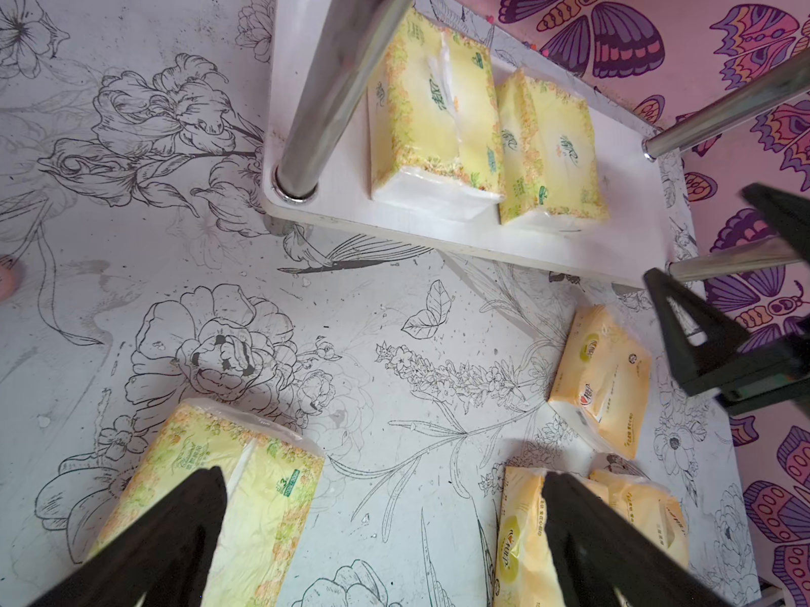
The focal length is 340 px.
(1) Moving forward 200 mm along where it's aimed, does the hand stay short of the pale yellow tissue pack near column 271, row 471?
Solution: Nope.
(2) Sideways distance, fingertips to the pale yellow tissue pack near column 271, row 471 (mm)?
Solution: 68 mm left, approximately.
